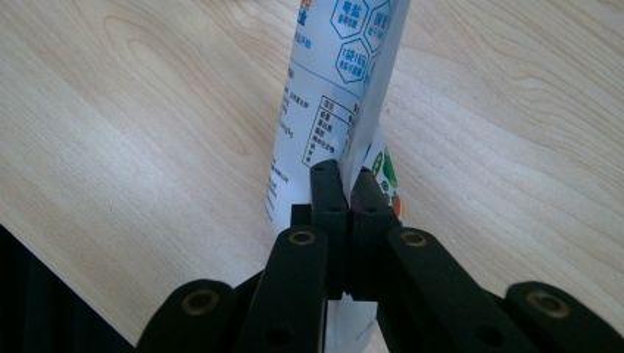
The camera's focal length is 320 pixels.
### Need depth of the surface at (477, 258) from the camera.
198 mm.

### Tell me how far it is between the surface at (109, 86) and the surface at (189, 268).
124 mm.

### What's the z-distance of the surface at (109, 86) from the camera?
199 mm.

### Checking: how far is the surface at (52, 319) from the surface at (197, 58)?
204 mm.

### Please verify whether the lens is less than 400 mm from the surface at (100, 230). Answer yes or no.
Yes.

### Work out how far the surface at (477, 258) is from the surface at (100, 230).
234 mm.

